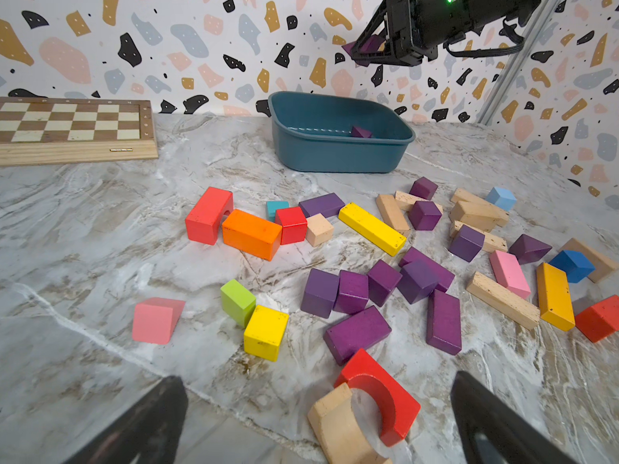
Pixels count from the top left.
**fingertips to the chessboard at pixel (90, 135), forward component along the tool axis only? I need it in cm.**
28.8 centimeters

**my fingertips and the red arch block at pixel (364, 374), less than 7 centimeters apart?**
No

**which direction should the robot hand go, and how much, to face the chessboard straight on
I need it in cm.**
28.7 centimeters left, 4.2 centimeters up

